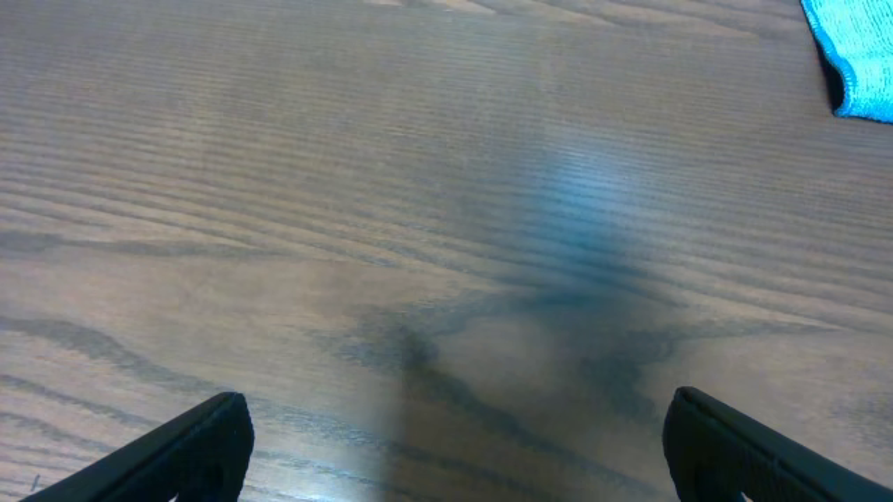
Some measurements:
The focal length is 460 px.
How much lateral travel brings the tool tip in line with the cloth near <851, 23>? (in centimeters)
Roughly 23.8 centimeters right for the cloth near <851, 23>.
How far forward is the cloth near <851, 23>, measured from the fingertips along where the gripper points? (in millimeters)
About 229 millimeters, forward only.
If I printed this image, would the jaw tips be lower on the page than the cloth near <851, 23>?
Yes.
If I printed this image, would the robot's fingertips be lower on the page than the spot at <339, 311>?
Yes.
